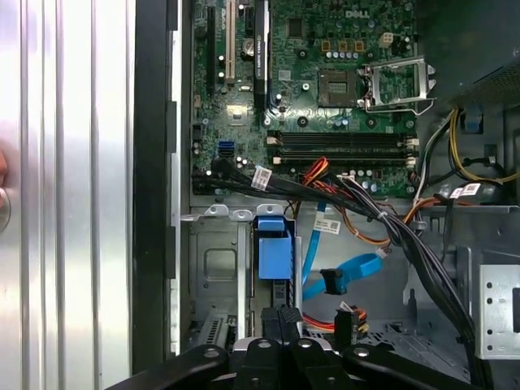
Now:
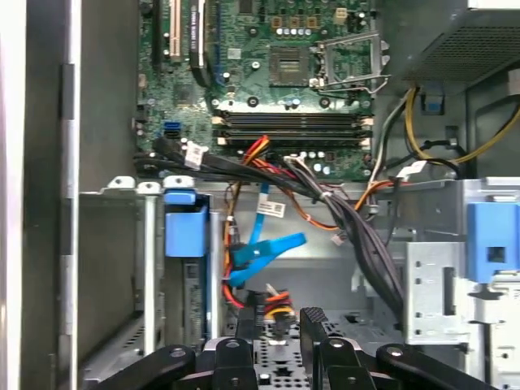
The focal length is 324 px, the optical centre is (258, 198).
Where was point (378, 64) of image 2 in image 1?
[424, 88]
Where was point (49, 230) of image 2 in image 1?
[158, 256]
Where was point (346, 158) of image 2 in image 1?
[391, 175]
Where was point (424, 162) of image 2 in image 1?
[478, 185]
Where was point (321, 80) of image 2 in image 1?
[367, 101]
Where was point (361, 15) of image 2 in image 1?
[407, 39]
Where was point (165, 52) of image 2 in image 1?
[220, 74]
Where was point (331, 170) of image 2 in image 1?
[377, 187]
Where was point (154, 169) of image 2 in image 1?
[211, 187]
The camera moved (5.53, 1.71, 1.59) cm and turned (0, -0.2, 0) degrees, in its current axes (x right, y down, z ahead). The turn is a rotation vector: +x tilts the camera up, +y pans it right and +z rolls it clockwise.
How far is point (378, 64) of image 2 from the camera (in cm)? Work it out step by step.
Match in image 1: (424, 88)
Lens distortion: small
Without the rotation = (424, 88) rotated by (0, 0.2, 0) degrees = (425, 88)
Disparity in x = 425 - 378 = 47 px
Pixels from centre = 425 - 258 = 167 px
Depth = (focal length * move right - pixels from centre * move ahead) / disparity = (324 * 5.53 - 167 * 1.59) / 47 = (1791.72 - 265.53) / 47 = 1526.19 / 47 = 32.5 cm
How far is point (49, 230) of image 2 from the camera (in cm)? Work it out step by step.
Match in image 1: (158, 256)
Lens distortion: small
Without the rotation = (158, 256) rotated by (0, 0.2, 0) degrees = (159, 256)
Disparity in x = 159 - 49 = 110 px
Pixels from centre = 159 - 258 = -99 px
Depth = (focal length * move right - pixels from centre * move ahead) / disparity = (324 * 5.53 - (-99) * 1.59) / 110 = (1791.72 - (-157.41)) / 110 = 1949.13 / 110 = 17.7 cm
